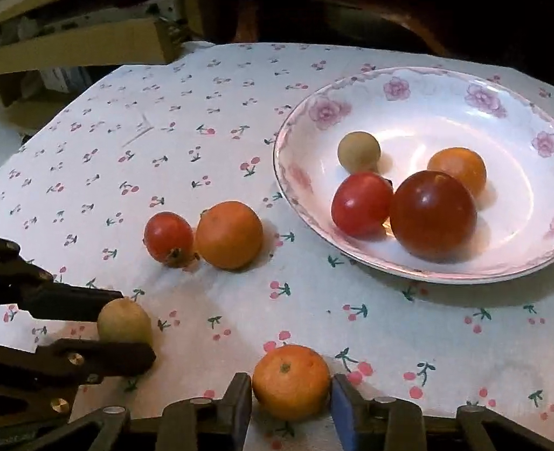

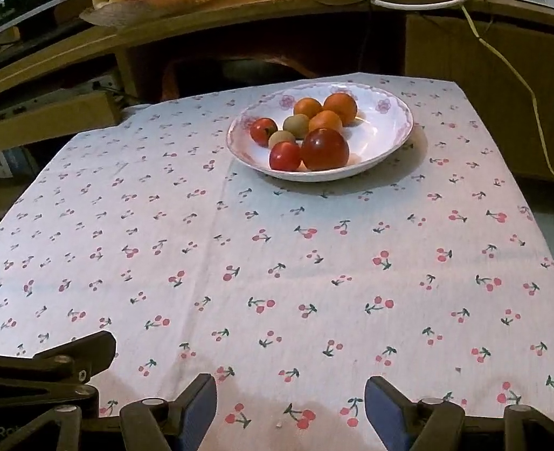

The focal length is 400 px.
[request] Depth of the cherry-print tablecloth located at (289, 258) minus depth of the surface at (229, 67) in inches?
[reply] -12.8 in
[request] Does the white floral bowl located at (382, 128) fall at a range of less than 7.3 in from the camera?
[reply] No
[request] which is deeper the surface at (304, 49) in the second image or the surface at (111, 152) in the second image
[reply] The surface at (304, 49) in the second image
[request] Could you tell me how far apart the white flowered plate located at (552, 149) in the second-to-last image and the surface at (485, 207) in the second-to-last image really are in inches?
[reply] 2.5 in
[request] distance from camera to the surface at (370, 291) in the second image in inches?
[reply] 10.1 in
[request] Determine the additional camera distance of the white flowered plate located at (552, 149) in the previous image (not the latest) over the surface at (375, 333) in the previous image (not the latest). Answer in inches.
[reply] 1.1 in
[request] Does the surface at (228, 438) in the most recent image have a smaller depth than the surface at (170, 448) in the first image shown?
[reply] No
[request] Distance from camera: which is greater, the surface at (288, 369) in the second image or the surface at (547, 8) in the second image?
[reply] The surface at (547, 8) in the second image
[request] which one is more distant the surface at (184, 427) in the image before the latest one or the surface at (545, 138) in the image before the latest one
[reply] The surface at (545, 138) in the image before the latest one
